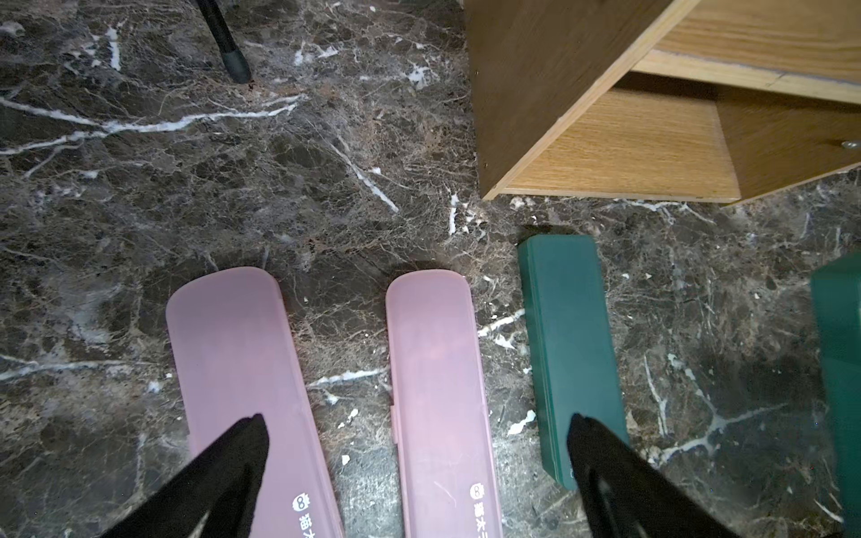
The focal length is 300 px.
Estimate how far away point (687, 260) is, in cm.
33.7
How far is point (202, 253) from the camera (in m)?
0.241
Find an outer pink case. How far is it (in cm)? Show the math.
Pixel: (441, 427)
Opposite edges: (392, 412), (485, 401)
Span in pixels = sqrt((485 - 392)^2 + (412 - 401)^2) = 94 px
True span ≈ 7.5 cm
Distance from the camera = focal length * true span / span in pixels = 300 * 7.5 / 94 = 23.9 cm
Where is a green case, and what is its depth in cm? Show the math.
Pixel: (575, 376)
Opposite edges: (532, 365), (614, 355)
Span in pixels = sqrt((614 - 532)^2 + (365 - 355)^2) = 83 px
True span ≈ 7.2 cm
Distance from the camera = focal length * true span / span in pixels = 300 * 7.2 / 83 = 26.0 cm
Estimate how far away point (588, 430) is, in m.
0.088
